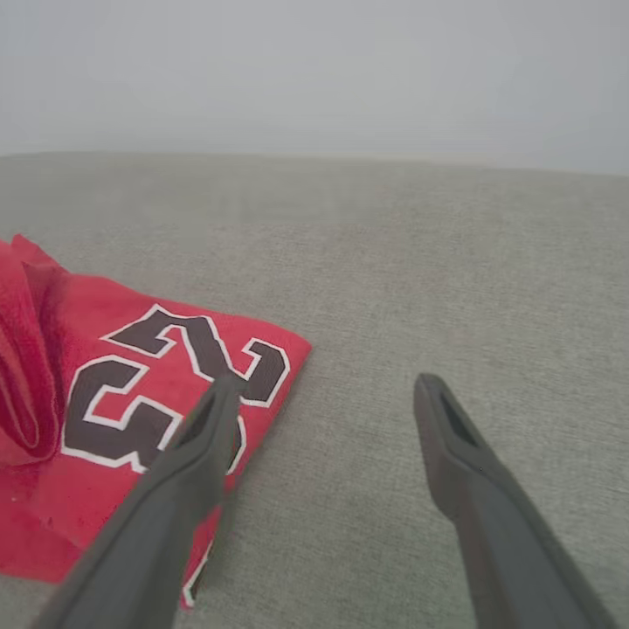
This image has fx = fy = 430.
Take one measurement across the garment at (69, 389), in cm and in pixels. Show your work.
Real span ≈ 14.4 cm
Endpoints: (42, 579), (86, 275)
Span in the image = √((86 - 42)² + (579 - 275)²) = 307 px
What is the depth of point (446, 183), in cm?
35.0
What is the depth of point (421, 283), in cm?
26.6
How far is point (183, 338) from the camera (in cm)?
20.7
